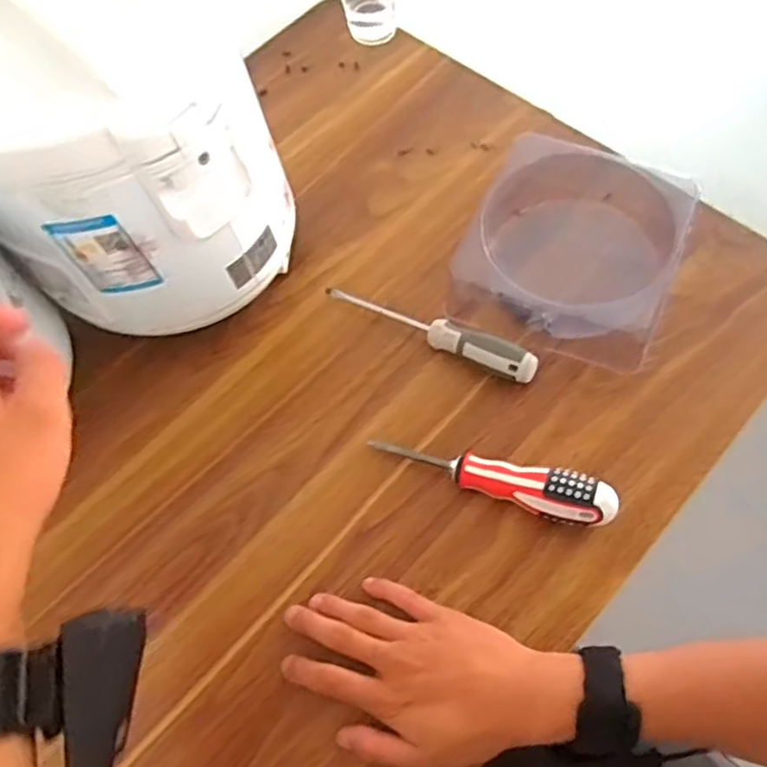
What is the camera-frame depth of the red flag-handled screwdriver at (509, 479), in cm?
47.2
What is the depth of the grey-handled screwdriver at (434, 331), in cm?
52.3
